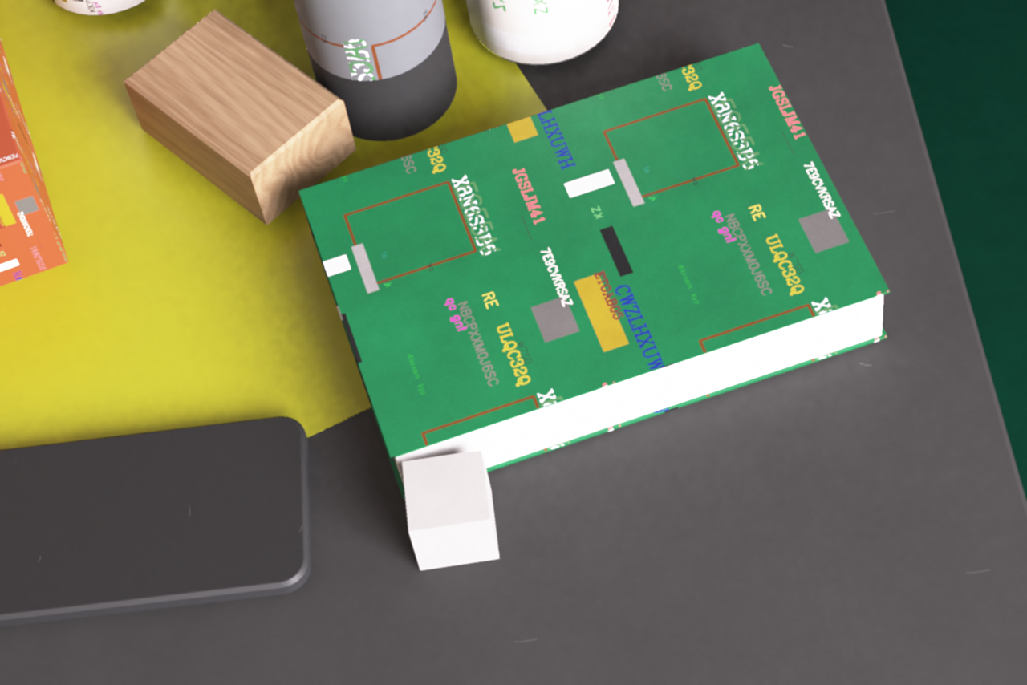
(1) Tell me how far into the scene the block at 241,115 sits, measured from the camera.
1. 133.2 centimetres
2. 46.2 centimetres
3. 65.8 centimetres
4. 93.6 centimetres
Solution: 4
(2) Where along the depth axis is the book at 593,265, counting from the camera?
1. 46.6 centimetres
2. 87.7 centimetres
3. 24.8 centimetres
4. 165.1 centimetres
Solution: 2
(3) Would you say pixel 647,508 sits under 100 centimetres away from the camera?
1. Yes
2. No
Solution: 1
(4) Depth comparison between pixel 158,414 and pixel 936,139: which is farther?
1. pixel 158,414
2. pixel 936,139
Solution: 2
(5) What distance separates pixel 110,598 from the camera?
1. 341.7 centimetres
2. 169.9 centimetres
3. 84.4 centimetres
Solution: 3
